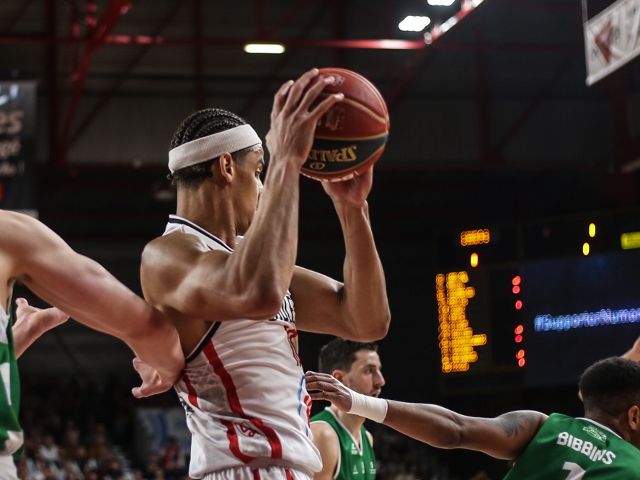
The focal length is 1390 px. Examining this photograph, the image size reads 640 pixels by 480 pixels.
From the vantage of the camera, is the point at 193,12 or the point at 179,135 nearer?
the point at 179,135

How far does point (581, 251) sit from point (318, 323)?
52.6 ft

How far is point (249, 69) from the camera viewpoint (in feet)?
74.3

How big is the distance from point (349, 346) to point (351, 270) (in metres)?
3.19

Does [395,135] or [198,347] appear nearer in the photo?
[198,347]

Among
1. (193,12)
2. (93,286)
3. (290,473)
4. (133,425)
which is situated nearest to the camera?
(93,286)

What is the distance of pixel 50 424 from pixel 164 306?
24.1m

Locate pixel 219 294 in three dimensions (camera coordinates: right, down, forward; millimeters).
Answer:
(-266, 144, 3656)

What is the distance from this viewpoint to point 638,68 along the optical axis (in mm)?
22861

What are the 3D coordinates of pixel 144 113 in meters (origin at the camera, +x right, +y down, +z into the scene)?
(-2.84, -2.05, 22.34)

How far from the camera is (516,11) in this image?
77.5ft

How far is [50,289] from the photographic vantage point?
10.7 feet

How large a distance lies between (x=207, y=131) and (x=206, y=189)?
180 mm

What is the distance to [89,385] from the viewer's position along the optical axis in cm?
2974

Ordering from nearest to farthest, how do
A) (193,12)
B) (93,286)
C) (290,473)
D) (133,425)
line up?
1. (93,286)
2. (290,473)
3. (193,12)
4. (133,425)

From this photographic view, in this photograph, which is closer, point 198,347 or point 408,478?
point 198,347

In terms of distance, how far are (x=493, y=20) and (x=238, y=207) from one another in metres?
19.8

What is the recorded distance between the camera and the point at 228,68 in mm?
22532

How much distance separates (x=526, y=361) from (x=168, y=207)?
30.9 feet

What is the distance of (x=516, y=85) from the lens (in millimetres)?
23768

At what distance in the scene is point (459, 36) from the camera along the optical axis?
922 inches

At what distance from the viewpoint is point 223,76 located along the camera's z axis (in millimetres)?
22369

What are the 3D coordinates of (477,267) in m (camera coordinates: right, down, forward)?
(2.33, 0.41, 20.90)
